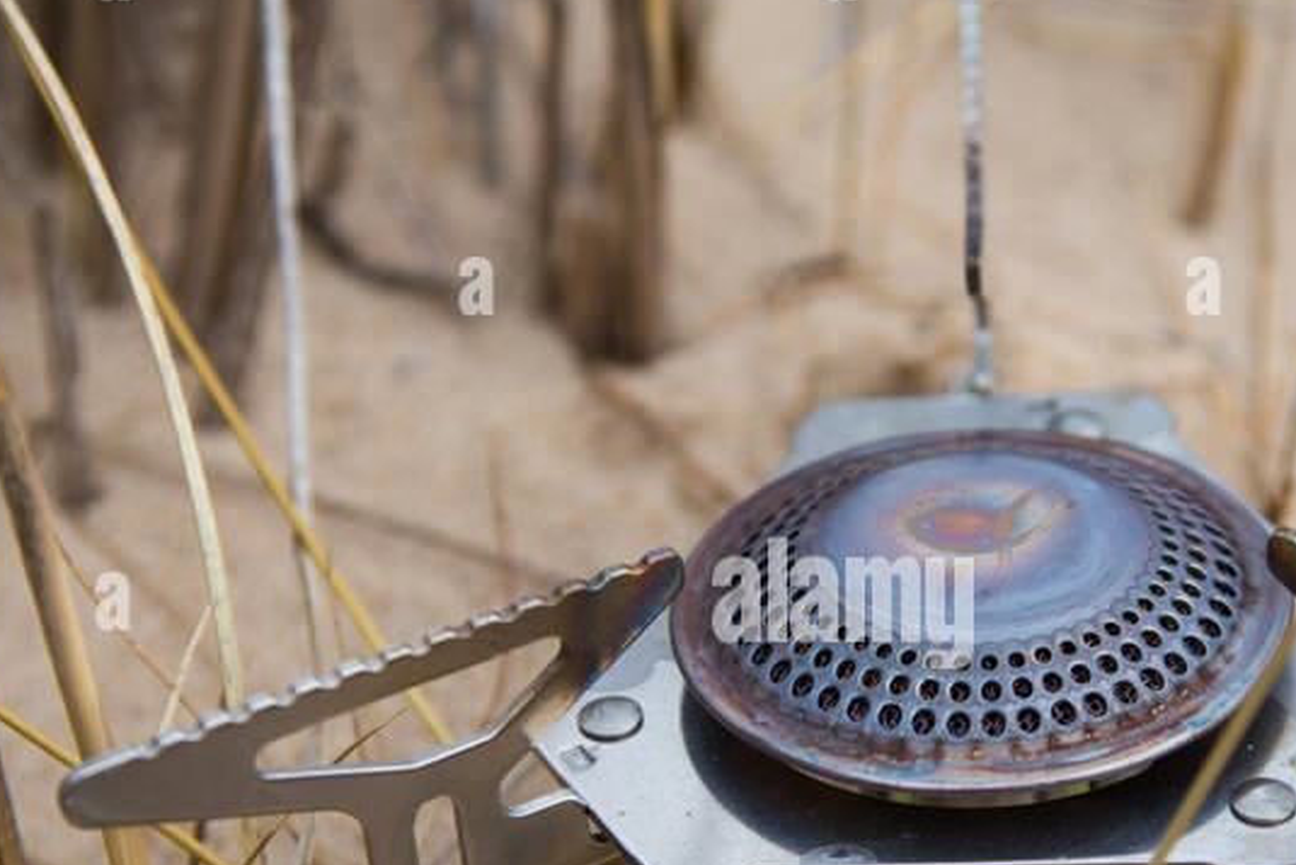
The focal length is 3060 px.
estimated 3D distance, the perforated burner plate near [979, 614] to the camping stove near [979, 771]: 1.6 centimeters.
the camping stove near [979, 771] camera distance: 25.6 centimeters.
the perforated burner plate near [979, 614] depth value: 26.4 centimeters.
